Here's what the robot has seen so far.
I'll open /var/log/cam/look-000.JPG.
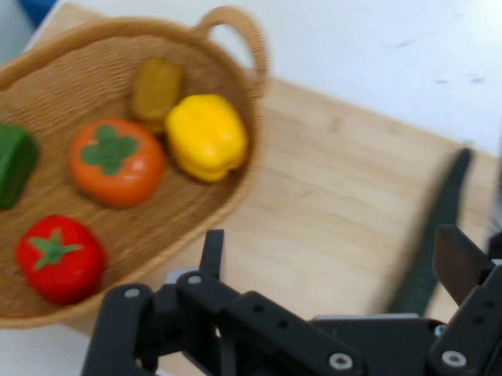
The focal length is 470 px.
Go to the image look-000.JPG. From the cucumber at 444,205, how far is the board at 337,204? 11.1 centimetres
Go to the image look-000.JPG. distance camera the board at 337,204 51.9 centimetres, roughly.
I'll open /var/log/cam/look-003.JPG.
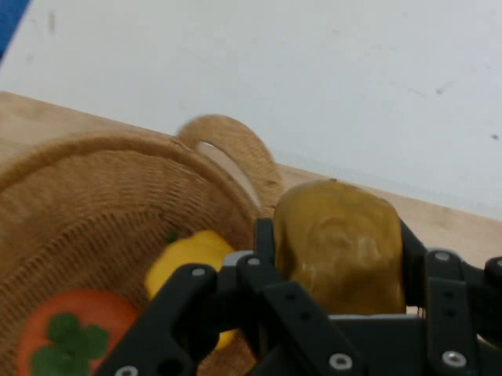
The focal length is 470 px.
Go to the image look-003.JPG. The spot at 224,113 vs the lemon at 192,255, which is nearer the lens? The lemon at 192,255 is closer.
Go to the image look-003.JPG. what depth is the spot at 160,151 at It's about 37.8 centimetres away.
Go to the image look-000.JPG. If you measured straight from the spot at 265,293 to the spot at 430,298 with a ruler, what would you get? approx 16.1 centimetres
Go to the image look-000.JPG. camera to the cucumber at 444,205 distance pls That's 50.8 centimetres.
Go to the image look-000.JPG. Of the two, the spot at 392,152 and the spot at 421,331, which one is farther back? That's the spot at 392,152.
